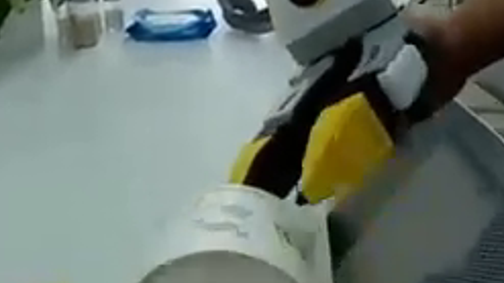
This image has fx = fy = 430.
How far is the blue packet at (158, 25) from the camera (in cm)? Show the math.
Physical size ≈ 17.8 cm
Edge pixels: (127, 25), (215, 25)
Size in pixels = 215 - 127 = 88 px
Depth = focal length × physical size / size in pixels = 430 × 17.8 / 88 = 87.0 cm
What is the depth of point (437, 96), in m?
0.267
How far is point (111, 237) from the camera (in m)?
0.409
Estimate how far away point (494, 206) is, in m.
0.267
